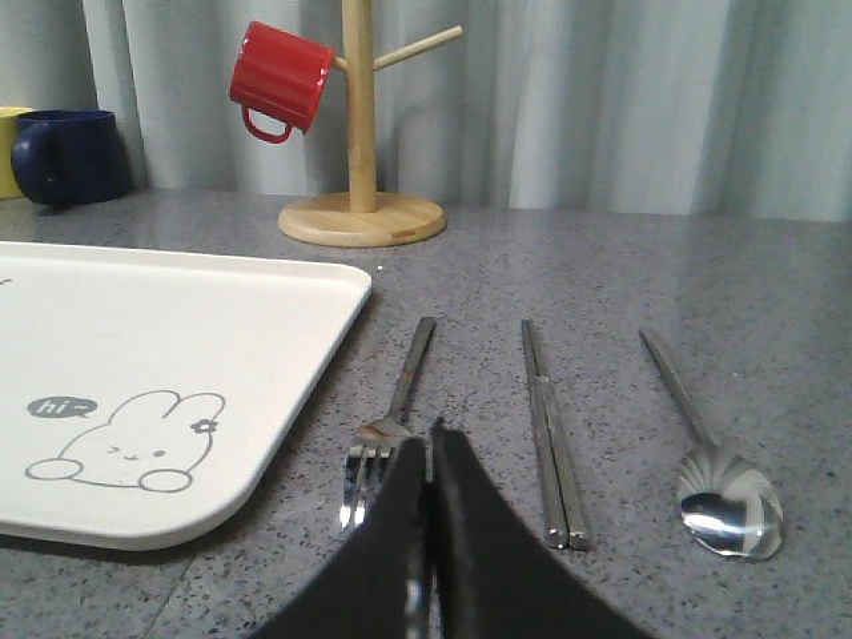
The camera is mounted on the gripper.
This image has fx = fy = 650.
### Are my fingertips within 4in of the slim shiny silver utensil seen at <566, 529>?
no

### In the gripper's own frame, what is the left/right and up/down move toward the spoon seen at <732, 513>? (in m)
right 0.108 / down 0.083

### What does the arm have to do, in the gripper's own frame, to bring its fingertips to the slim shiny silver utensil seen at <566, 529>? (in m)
right 0.048 / down 0.086 / forward 0.094

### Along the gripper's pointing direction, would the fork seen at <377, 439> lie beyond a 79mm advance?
yes

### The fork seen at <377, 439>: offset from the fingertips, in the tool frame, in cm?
left 2.2 / down 7.1 / forward 12.7

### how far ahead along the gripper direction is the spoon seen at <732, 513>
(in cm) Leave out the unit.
10.0

